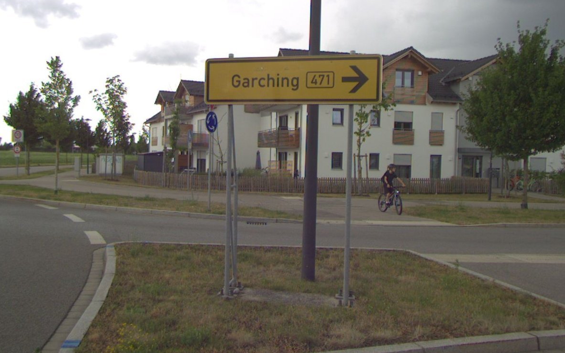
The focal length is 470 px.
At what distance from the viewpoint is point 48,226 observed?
28.5ft

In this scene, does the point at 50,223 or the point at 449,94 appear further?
the point at 449,94

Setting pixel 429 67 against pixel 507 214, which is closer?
pixel 507 214

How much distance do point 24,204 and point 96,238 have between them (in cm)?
630

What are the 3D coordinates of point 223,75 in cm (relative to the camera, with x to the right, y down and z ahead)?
(-60, -99, 474)

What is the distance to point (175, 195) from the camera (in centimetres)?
1884

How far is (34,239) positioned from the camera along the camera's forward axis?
733cm

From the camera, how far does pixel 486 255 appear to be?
8.17m

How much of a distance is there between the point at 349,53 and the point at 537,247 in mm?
6942

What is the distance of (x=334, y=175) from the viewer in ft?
93.9

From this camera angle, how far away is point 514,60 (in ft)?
62.5

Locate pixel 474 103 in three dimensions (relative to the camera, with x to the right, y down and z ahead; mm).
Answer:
(7729, -2880, 20200)

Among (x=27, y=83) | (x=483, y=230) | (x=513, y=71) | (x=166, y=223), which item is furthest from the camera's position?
(x=27, y=83)

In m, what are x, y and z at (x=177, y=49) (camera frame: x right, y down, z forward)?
(-1.05, -1.21, 4.54)

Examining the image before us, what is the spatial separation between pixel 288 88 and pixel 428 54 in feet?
4.32

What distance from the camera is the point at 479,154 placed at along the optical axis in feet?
119

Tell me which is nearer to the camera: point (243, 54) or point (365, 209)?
point (243, 54)

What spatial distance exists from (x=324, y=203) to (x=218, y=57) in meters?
13.4

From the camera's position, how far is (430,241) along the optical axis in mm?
9492

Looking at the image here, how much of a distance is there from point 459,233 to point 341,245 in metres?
4.24

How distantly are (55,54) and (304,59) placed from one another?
1659 cm

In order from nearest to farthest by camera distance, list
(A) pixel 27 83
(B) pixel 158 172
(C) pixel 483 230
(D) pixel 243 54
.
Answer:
(D) pixel 243 54, (C) pixel 483 230, (B) pixel 158 172, (A) pixel 27 83

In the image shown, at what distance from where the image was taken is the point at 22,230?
810 centimetres
